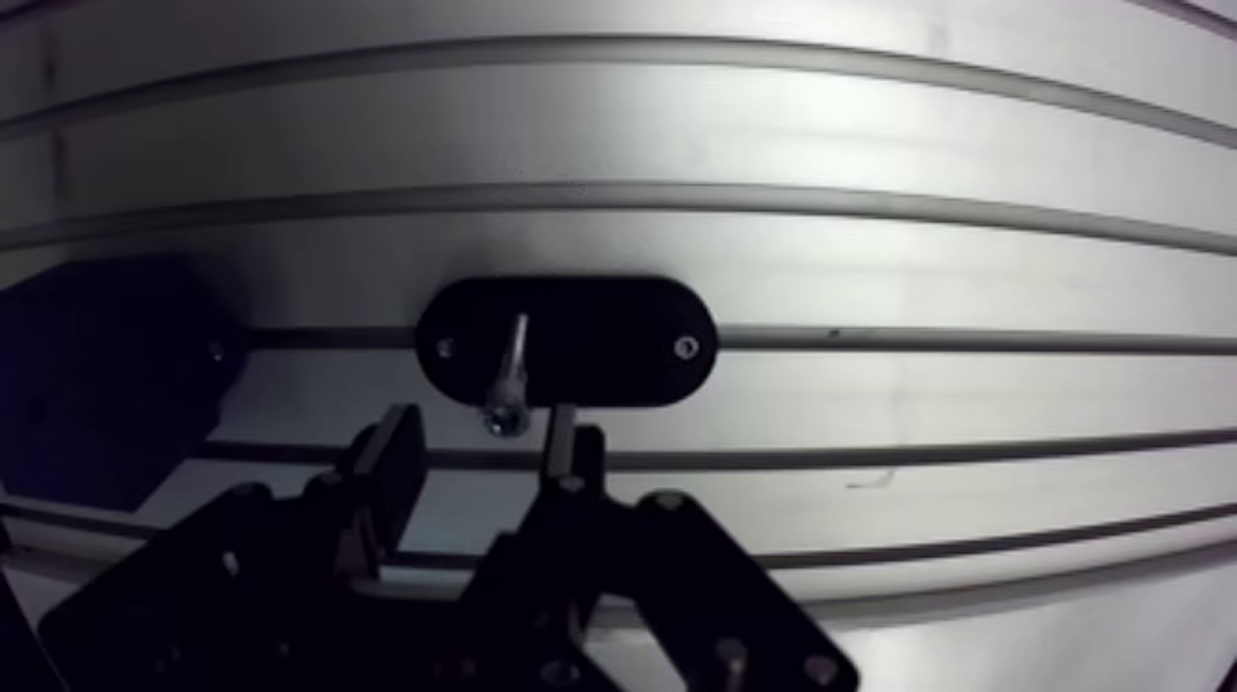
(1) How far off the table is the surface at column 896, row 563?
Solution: Approximately 0 cm.
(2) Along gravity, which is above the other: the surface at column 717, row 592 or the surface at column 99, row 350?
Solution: The surface at column 717, row 592.
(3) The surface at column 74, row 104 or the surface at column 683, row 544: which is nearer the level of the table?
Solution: The surface at column 74, row 104.
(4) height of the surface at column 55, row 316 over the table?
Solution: Approximately 7 cm.
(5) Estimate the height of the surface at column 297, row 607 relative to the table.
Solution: Approximately 16 cm.
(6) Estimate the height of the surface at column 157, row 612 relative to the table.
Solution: Approximately 16 cm.
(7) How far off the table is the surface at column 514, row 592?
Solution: Approximately 16 cm.
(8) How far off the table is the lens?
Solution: Approximately 24 cm.
